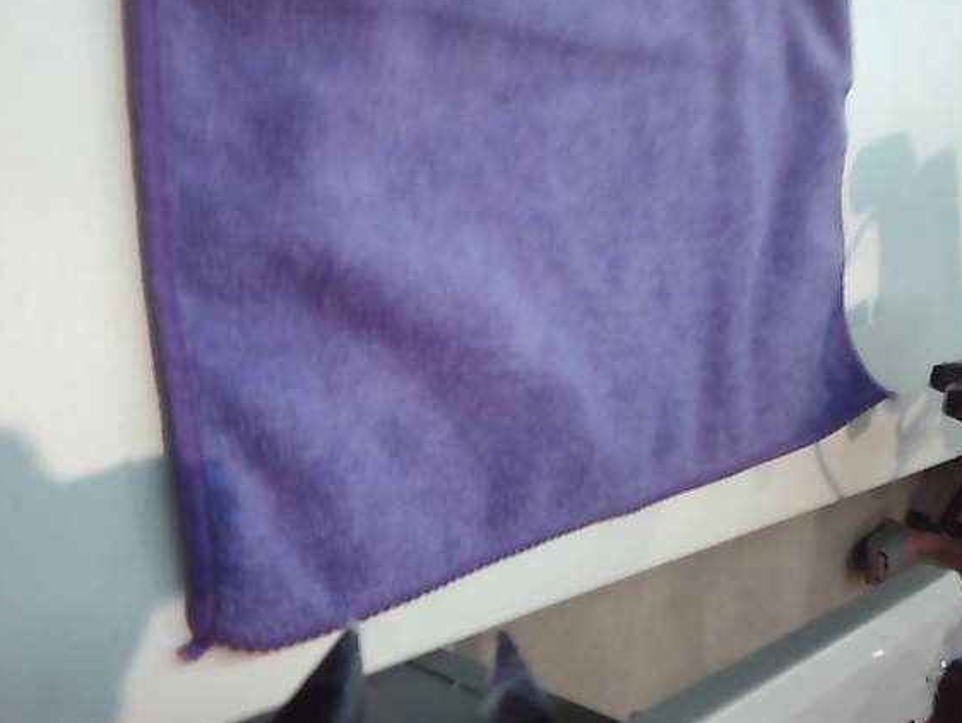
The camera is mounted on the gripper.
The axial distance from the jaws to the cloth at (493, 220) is 0.138 metres.
